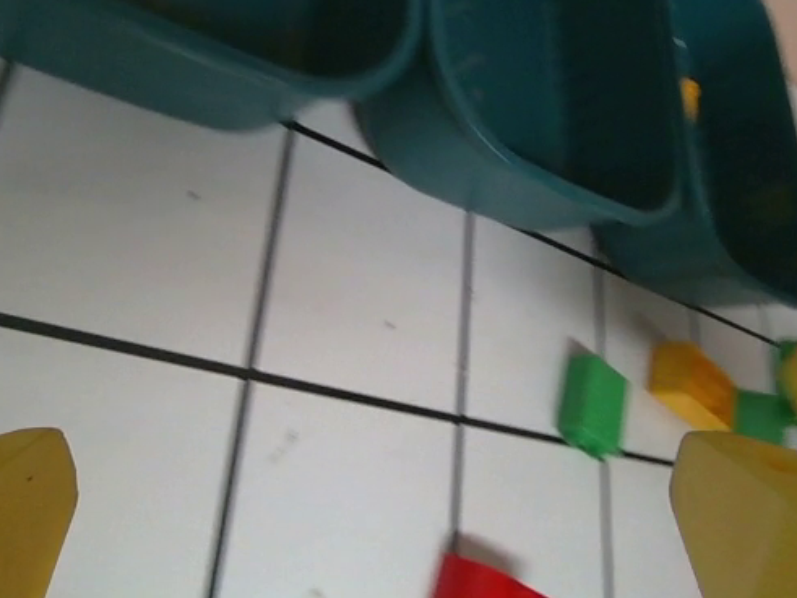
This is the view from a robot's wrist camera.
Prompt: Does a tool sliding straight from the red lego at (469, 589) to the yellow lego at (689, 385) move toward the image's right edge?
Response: yes

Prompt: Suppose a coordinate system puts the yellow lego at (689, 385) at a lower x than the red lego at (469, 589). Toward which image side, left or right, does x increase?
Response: left

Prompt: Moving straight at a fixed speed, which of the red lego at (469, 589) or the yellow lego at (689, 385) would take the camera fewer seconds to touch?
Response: the red lego

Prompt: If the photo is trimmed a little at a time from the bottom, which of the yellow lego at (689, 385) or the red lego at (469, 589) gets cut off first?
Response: the red lego

